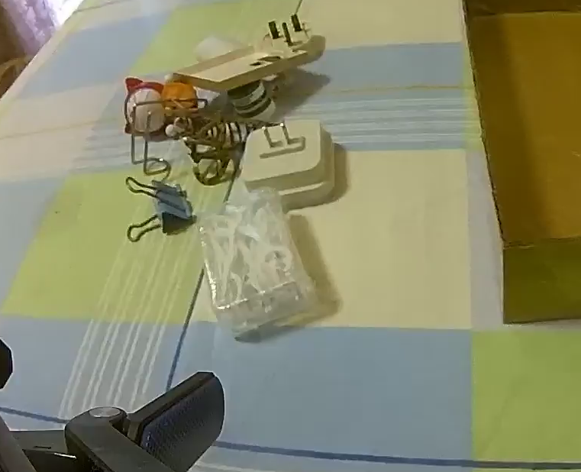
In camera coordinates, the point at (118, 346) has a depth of 36 cm.
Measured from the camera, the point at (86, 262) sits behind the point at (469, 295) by 11 cm.
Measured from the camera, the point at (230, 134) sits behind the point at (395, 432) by 19 cm.
